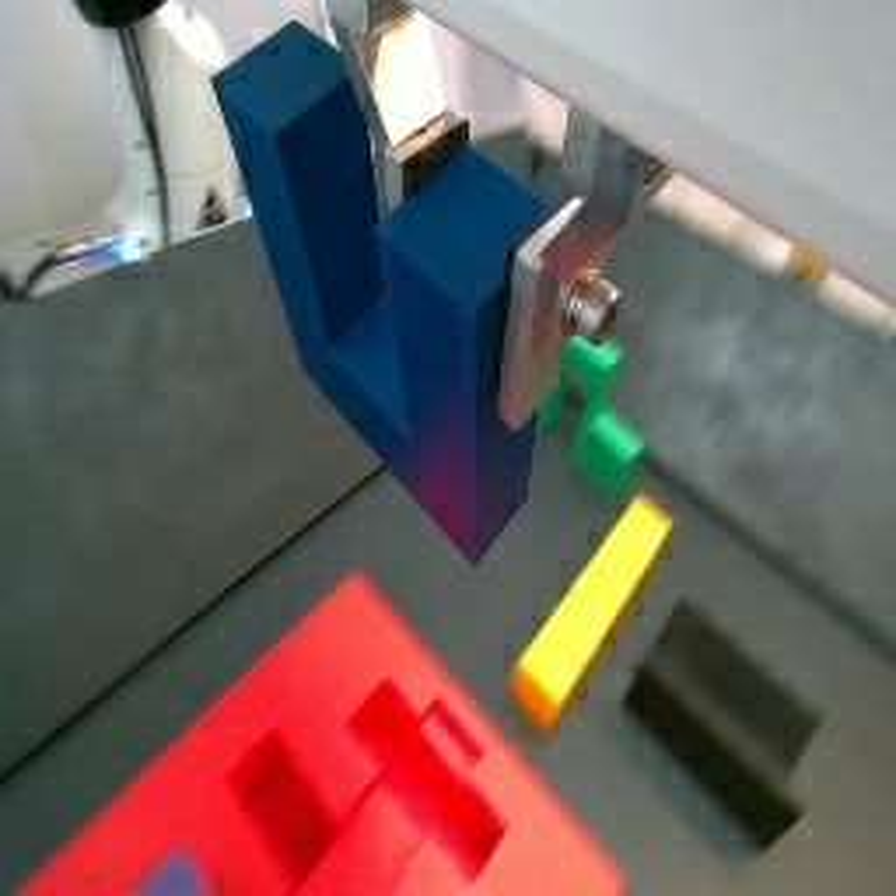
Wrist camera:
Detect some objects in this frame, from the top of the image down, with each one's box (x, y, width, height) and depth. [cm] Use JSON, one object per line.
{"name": "green block", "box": [564, 336, 59, 84], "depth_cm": 55.0}
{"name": "green block", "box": [539, 382, 28, 52], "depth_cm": 62.3}
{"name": "green block", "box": [570, 410, 74, 87], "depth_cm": 56.4}
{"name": "yellow rectangular block", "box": [511, 497, 161, 235], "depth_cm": 40.5}
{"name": "red puzzle board", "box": [24, 574, 599, 322], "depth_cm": 33.3}
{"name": "black plastic block", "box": [626, 602, 193, 245], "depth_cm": 43.4}

